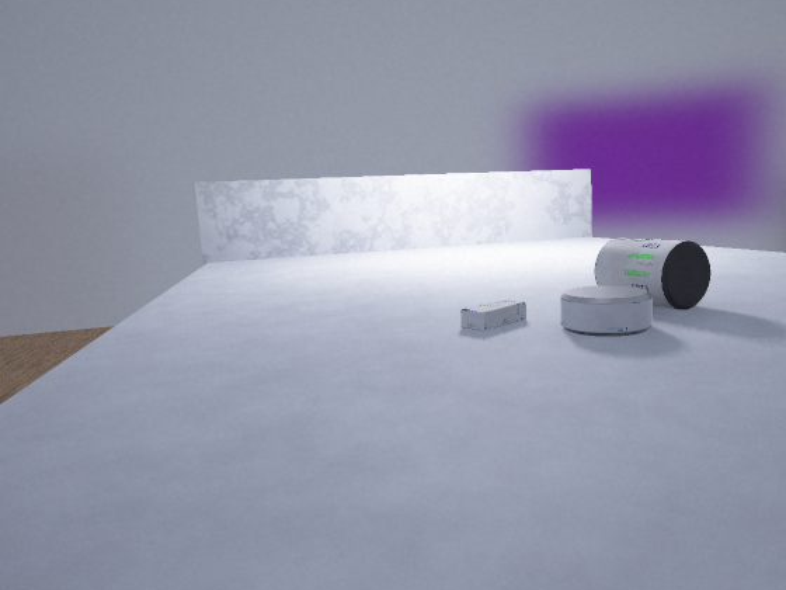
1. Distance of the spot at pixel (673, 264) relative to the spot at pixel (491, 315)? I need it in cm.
19.9
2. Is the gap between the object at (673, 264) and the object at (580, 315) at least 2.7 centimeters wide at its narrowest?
Yep
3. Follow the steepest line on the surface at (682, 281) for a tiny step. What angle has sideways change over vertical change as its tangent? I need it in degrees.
0
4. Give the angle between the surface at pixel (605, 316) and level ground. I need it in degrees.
90
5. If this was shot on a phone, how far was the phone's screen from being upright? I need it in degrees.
9
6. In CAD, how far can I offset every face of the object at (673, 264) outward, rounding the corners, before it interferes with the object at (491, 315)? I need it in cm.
12.3
